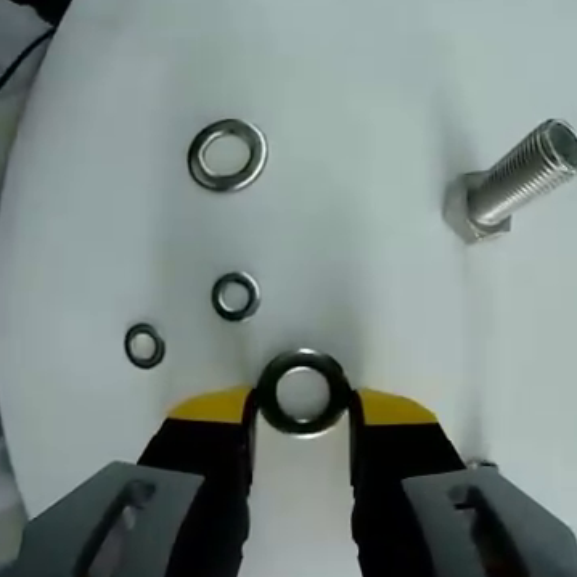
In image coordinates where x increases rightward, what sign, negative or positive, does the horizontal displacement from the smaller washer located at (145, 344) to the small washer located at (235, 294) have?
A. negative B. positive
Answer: B
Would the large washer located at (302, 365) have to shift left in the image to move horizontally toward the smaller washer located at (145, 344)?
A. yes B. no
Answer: A
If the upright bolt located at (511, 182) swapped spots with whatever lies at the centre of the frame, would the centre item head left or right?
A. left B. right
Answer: B
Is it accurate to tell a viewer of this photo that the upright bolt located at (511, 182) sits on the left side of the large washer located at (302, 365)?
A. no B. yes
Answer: A
